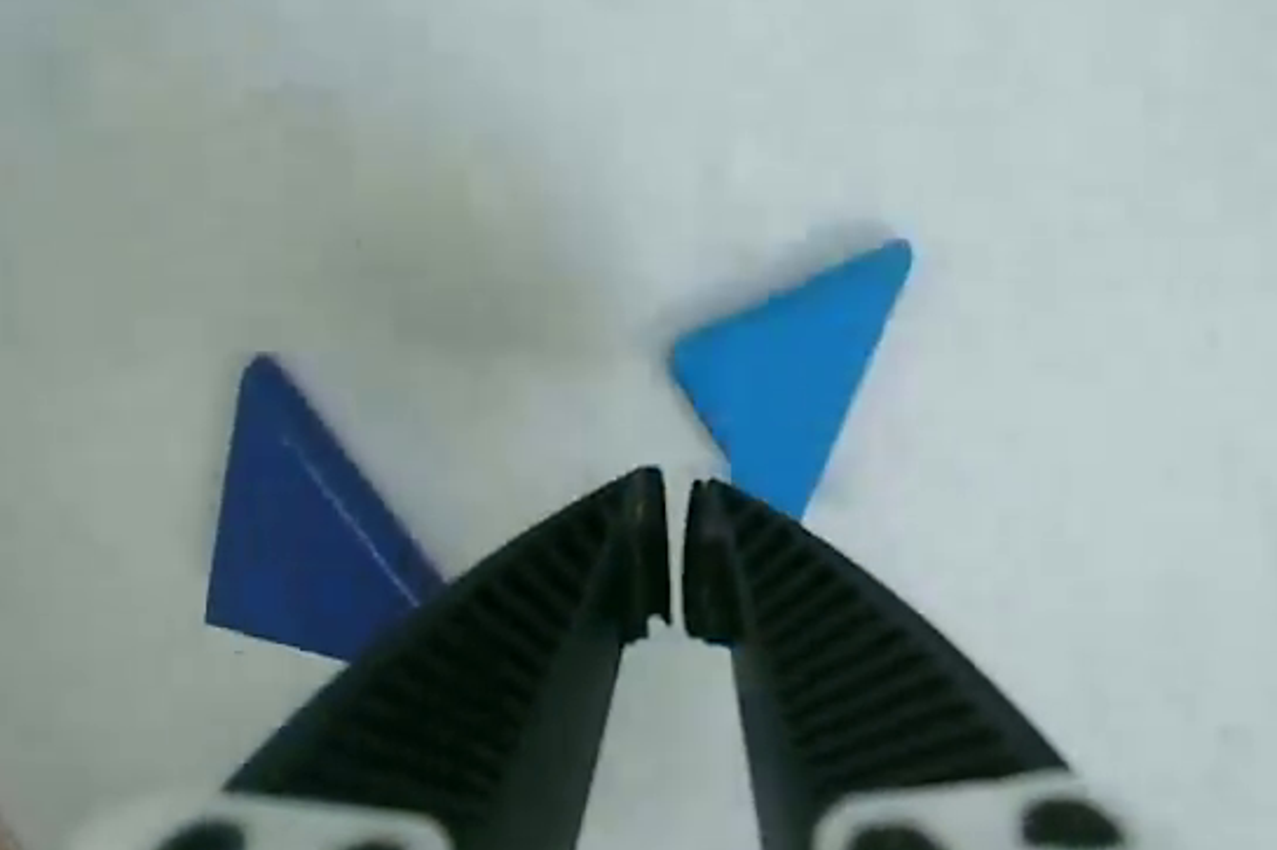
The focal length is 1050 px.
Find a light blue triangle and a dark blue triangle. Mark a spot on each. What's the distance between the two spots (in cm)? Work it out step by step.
Light blue triangle: pixel (790, 364), depth ≈ 13.8 cm
Dark blue triangle: pixel (296, 525), depth ≈ 15.1 cm
Difference across the image ≈ 7.4 cm
Depth difference = 15.1 - 13.8 = 1.3 cm
Total distance = sqrt(difference across the image^2 + depth difference^2) = sqrt(7.4^2 + 1.3^2) = 7.5 cm
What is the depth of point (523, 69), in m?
0.13
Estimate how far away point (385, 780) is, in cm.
8.2
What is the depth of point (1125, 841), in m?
0.07
